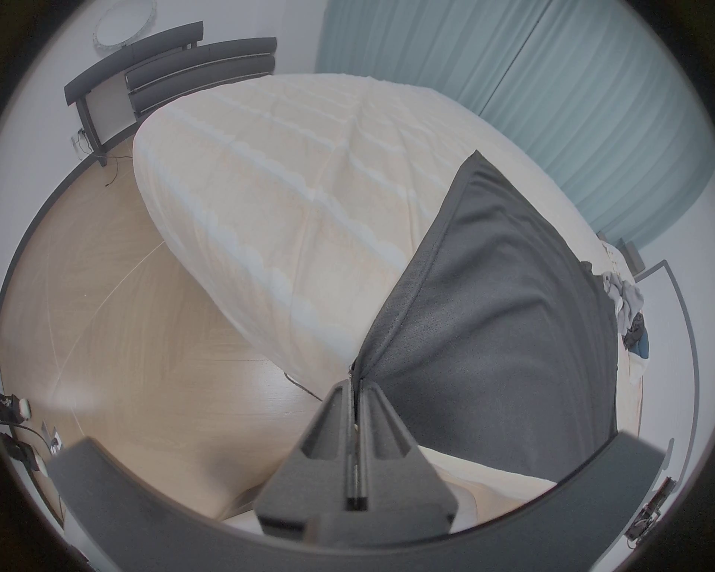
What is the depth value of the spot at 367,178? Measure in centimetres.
The camera is 17.8 centimetres from the spot at 367,178.

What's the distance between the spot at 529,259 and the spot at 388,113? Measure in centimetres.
Around 35.2 centimetres, point to point.

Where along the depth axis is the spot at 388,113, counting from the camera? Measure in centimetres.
Approximately 29.2 centimetres.

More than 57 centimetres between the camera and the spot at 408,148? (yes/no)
No.

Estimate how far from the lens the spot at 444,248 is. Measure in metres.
The depth is 0.156 metres.

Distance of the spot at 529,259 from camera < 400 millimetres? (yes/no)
Yes.

